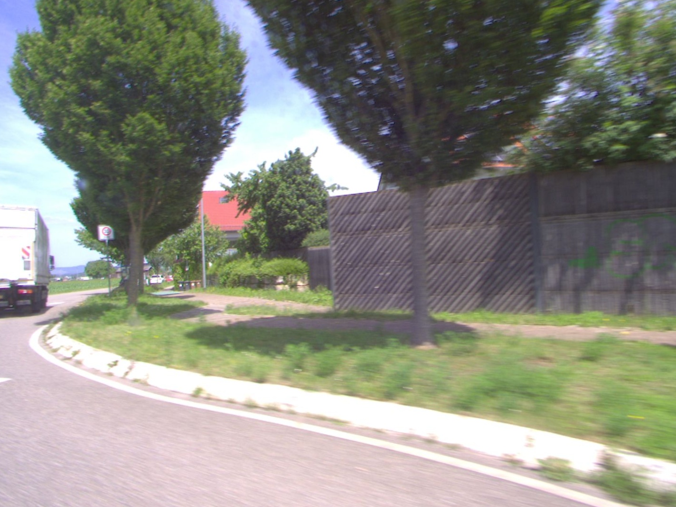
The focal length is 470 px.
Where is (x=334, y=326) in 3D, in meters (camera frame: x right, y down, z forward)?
(-0.05, 1.40, 9.27)

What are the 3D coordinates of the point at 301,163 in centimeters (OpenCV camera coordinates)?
(-169, -412, 2234)

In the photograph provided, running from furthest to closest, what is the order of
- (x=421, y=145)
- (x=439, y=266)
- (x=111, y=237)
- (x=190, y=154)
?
(x=111, y=237)
(x=190, y=154)
(x=439, y=266)
(x=421, y=145)

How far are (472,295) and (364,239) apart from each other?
9.56 ft

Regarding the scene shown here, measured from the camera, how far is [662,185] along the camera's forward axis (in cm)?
837

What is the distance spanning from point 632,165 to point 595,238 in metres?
1.48

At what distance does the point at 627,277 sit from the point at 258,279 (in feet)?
57.9

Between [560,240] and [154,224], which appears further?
[154,224]

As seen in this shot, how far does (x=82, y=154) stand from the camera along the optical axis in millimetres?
10485

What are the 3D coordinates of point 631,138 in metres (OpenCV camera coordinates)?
(5.42, -2.04, 8.28)

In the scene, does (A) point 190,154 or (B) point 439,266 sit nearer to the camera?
(B) point 439,266

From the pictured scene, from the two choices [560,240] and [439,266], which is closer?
[560,240]

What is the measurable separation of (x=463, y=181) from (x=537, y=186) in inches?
167

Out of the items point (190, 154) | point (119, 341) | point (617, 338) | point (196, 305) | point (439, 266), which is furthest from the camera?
point (196, 305)

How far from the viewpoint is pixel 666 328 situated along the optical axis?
755 centimetres

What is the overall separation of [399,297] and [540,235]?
3.47m

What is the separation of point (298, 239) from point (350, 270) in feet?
35.9

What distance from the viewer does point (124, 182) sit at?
10.0 metres

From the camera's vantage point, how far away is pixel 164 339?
7.73 m

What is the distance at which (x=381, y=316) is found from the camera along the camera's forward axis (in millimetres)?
10577

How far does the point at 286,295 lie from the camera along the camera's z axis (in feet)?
61.0

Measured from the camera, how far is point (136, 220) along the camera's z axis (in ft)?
36.4

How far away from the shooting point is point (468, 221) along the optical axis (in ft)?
33.4
